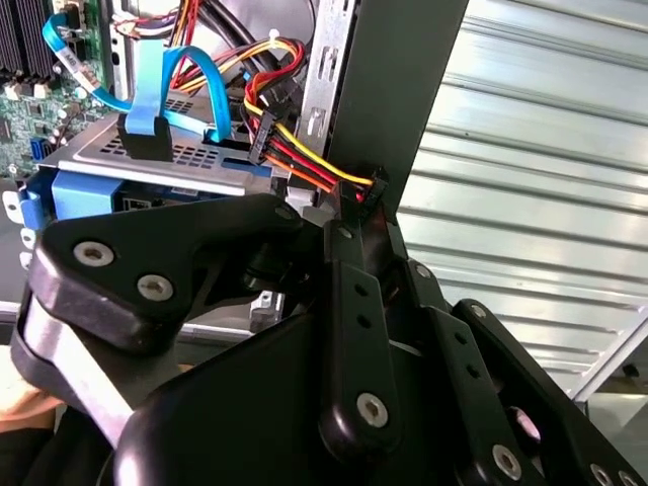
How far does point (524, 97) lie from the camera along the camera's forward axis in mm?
324

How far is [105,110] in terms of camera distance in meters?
0.302

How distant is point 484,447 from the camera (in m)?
0.068

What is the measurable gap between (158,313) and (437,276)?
1.299 ft

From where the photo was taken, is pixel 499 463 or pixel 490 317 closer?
pixel 499 463

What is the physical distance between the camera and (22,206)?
7.15 inches

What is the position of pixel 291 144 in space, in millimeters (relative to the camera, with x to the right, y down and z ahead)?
(-12, -38, 157)

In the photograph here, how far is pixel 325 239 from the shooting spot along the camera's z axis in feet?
0.382

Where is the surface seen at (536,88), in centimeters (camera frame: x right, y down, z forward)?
(17.2, -12.3, 32.0)

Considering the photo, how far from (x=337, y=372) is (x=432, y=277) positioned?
0.066 meters

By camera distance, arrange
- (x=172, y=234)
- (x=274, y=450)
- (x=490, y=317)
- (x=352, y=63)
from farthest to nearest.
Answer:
1. (x=352, y=63)
2. (x=490, y=317)
3. (x=172, y=234)
4. (x=274, y=450)

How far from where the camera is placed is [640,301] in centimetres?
46.2

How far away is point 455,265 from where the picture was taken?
1.395 ft

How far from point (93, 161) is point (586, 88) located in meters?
0.360

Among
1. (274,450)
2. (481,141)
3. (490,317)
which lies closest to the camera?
(274,450)

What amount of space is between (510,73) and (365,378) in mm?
321

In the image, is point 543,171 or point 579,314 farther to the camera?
point 579,314

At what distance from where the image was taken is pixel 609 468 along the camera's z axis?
8.0 cm

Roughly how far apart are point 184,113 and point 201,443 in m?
0.239

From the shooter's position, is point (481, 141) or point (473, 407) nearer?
point (473, 407)

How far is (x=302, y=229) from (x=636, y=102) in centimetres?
35.6

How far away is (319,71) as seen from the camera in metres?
0.148

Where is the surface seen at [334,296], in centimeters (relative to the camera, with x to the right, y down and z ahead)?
(0.3, 1.2, 8.9)
